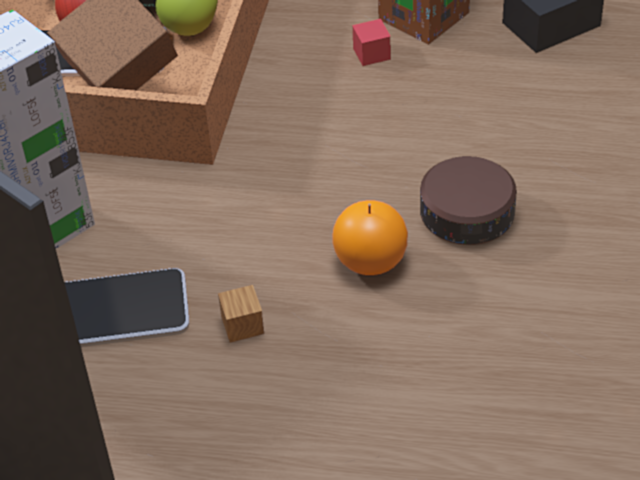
Seen from the camera, of pixel 48,331 and the can at 468,200 the further one is the can at 468,200.
Of the block at 241,313 and the cube at 371,42, the camera is closer to the block.
Pixel 349,309 is at a depth of 1.2 meters.
The distance between the lens and the box at 113,43 is 1.3 meters.
The difference in camera distance, pixel 347,174 minus pixel 239,456, is 0.2 meters.
Pixel 521,184 appears at a camera distance of 1.3 meters.
